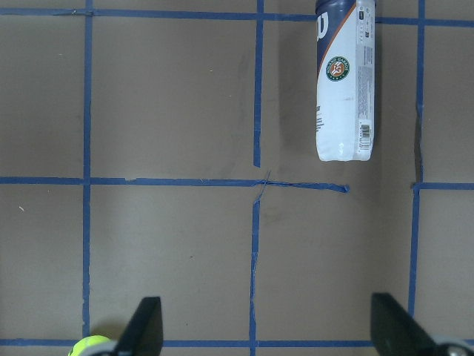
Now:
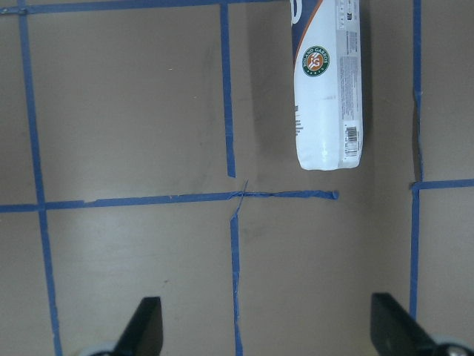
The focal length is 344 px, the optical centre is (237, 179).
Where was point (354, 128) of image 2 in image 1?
[367, 126]
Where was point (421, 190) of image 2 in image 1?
[421, 190]
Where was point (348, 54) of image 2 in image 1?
[365, 65]
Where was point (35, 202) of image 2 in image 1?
[82, 177]
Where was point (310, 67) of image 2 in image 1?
[333, 73]
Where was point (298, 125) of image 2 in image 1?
[319, 122]
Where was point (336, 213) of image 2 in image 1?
[346, 205]
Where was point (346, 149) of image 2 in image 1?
[360, 143]
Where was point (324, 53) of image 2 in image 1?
[345, 62]
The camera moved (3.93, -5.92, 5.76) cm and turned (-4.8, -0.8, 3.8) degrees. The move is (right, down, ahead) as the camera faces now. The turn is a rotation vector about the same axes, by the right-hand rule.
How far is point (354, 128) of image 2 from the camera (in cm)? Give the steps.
In image 1: (367, 126)
Lens distortion: small
Without the rotation = (367, 126) rotated by (4.8, 0.8, -3.8) degrees = (370, 87)
Shift in y = 87 - 128 = -41 px
Pixels from centre = 87 - 179 = -92 px
Depth = (focal length * move down - pixels from centre * move ahead) / shift = (344 * (-5.92) - (-92) * 5.76) / (-41) = (-2036.48 - (-529.92)) / (-41) = -1506.56 / (-41) = 36.7 cm
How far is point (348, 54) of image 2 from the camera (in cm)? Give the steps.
In image 1: (365, 65)
Lens distortion: small
Without the rotation = (365, 65) rotated by (4.8, 0.8, -3.8) degrees = (366, 22)
Shift in y = 22 - 54 = -32 px
Pixels from centre = 22 - 179 = -157 px
Depth = (focal length * move down - pixels from centre * move ahead) / shift = (344 * (-5.92) - (-157) * 5.76) / (-32) = (-2036.48 - (-904.32)) / (-32) = -1132.16 / (-32) = 35.4 cm
